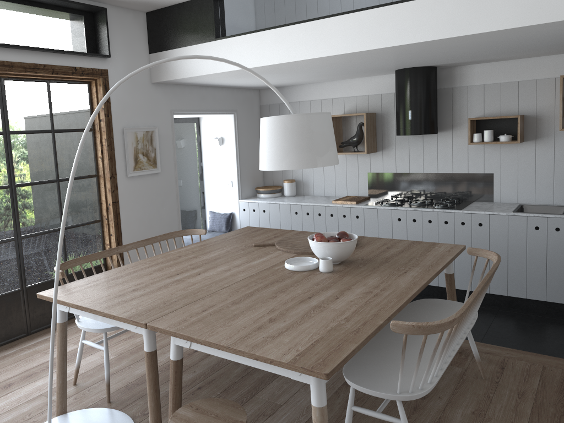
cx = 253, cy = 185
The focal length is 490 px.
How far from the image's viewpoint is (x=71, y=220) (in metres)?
4.41

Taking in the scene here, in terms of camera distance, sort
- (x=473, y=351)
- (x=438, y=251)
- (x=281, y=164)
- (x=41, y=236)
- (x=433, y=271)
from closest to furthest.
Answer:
(x=281, y=164) < (x=433, y=271) < (x=473, y=351) < (x=438, y=251) < (x=41, y=236)

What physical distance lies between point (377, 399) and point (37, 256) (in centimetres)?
295

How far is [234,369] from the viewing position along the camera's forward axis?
3.32m

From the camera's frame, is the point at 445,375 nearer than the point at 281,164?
No

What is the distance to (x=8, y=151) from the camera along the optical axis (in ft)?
12.9

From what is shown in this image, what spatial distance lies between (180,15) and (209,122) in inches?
74.2

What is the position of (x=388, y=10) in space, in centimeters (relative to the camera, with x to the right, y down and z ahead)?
(95, -124, 345)

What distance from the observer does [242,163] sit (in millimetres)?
6215

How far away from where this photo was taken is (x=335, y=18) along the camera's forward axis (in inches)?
146

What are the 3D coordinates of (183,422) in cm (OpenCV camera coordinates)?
(-28, 96, 197)

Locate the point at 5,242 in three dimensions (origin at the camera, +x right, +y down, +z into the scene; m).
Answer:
(-2.01, 0.46, 3.93)

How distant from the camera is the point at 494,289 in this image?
4.52 metres

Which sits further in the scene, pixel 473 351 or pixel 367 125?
pixel 367 125

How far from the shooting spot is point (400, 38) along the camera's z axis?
343 centimetres

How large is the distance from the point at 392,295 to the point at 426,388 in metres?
0.47

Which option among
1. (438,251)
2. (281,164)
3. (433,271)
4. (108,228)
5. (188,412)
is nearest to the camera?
(188,412)

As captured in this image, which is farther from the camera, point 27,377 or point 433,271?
point 27,377

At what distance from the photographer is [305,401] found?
2.89m

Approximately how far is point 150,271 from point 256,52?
82.4 inches

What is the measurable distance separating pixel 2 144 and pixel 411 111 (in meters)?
3.76

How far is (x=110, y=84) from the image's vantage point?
455cm

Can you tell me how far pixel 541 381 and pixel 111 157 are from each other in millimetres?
3776
